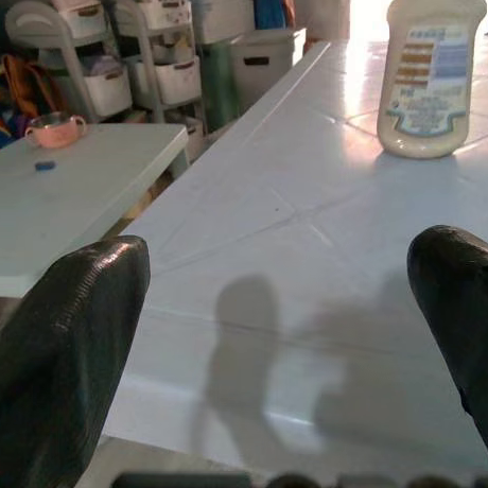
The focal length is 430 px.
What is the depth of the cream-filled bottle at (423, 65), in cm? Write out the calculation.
Real span ~ 5.4 cm
Edges: (385, 61), (472, 71)
Apparent span = sqrt((472 - 385)**2 + (71 - 61)**2) = 88 px
Distance = focal length * real span / apparent span = 430 * 5.4 / 88 = 26.4 cm
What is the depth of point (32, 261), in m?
0.71
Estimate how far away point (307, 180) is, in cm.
29.0
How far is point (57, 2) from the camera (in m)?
1.41
